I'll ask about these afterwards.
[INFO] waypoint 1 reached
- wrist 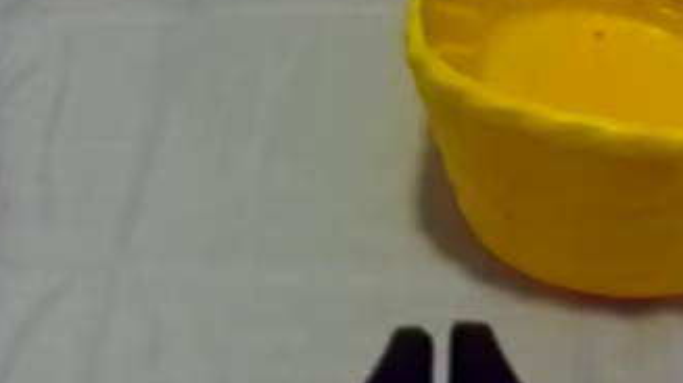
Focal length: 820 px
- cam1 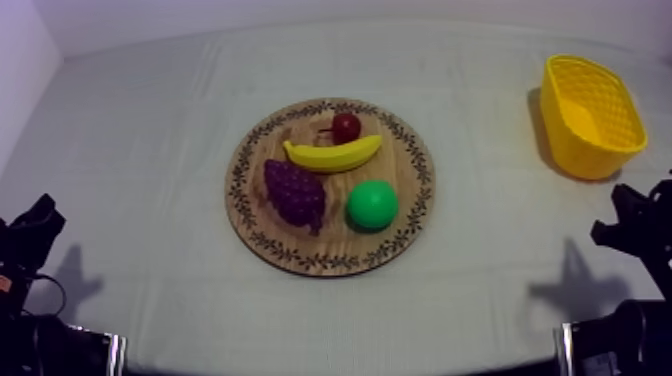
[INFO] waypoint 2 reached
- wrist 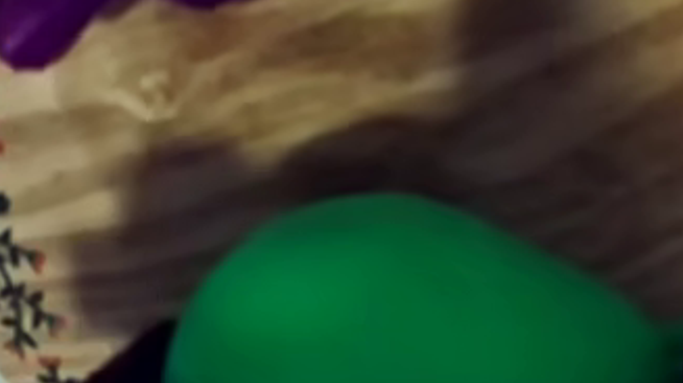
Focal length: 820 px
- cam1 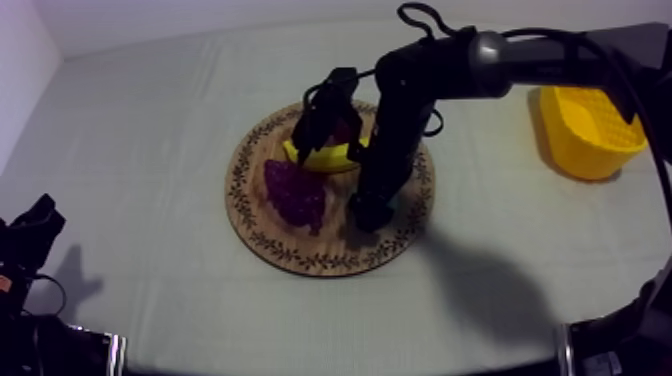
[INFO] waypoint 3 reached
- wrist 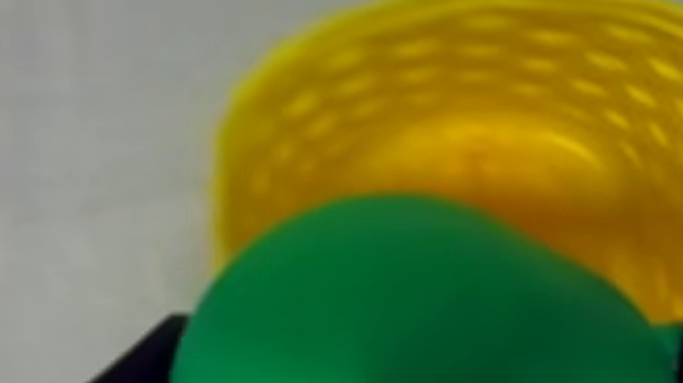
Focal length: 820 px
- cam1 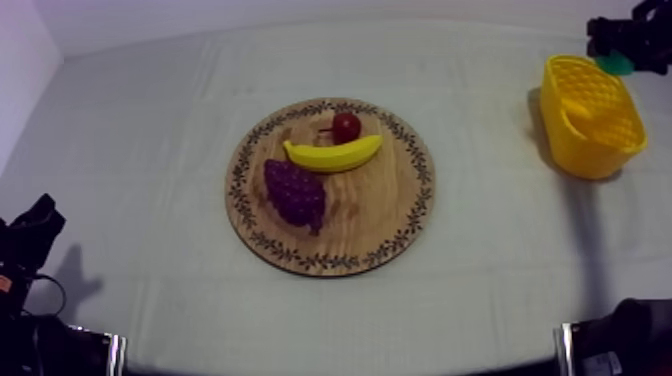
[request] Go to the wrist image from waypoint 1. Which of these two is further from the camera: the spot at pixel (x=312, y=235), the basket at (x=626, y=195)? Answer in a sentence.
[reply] Comparing the spot at pixel (x=312, y=235) with the basket at (x=626, y=195), the object at greater depth is the spot at pixel (x=312, y=235).
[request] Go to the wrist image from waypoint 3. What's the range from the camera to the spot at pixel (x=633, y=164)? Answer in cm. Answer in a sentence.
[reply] Relative to the camera, the spot at pixel (x=633, y=164) sits at a depth of 32.4 cm.
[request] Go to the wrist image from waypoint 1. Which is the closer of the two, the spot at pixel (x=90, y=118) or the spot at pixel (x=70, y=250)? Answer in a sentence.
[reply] Of the spot at pixel (x=90, y=118) and the spot at pixel (x=70, y=250), the lower depth value goes to the spot at pixel (x=70, y=250).
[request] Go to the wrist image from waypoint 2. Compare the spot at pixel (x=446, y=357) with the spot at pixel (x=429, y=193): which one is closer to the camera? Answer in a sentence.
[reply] Of the spot at pixel (x=446, y=357) and the spot at pixel (x=429, y=193), the lower depth value goes to the spot at pixel (x=446, y=357).
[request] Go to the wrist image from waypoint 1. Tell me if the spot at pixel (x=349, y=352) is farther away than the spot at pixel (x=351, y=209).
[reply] No
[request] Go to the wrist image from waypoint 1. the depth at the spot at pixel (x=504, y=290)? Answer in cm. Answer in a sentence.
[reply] From where the picture was taken, the spot at pixel (x=504, y=290) is about 31.3 cm away.
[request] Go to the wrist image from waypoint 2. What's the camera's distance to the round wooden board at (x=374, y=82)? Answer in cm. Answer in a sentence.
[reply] The round wooden board at (x=374, y=82) is at a depth of 13.2 cm.
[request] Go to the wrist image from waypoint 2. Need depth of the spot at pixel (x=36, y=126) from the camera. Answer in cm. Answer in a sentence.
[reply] The camera sees the spot at pixel (x=36, y=126) at a depth of 14.5 cm.
